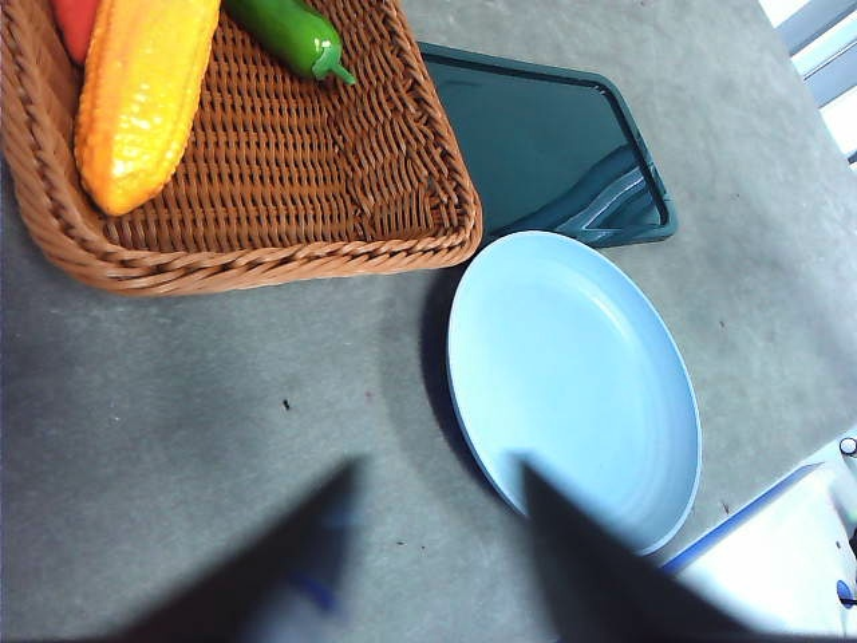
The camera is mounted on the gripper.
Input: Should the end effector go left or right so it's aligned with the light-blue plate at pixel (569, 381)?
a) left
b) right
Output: b) right
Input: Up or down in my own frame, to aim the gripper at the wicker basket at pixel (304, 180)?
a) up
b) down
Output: a) up
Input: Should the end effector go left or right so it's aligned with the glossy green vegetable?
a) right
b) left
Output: b) left
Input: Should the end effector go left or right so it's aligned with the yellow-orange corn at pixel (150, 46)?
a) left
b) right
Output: a) left
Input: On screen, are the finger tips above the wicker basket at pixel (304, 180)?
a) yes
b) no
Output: b) no
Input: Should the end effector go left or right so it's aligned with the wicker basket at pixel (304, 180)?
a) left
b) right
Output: a) left
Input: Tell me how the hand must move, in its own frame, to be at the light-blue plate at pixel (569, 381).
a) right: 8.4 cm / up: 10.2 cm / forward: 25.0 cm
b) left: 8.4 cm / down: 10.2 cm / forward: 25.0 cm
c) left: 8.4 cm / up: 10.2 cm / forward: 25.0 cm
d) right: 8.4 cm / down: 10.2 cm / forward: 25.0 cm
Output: d) right: 8.4 cm / down: 10.2 cm / forward: 25.0 cm
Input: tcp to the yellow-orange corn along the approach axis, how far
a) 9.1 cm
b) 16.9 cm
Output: b) 16.9 cm
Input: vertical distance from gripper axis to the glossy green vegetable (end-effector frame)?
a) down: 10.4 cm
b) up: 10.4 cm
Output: b) up: 10.4 cm
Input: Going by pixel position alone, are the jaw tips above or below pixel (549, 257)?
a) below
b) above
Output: a) below
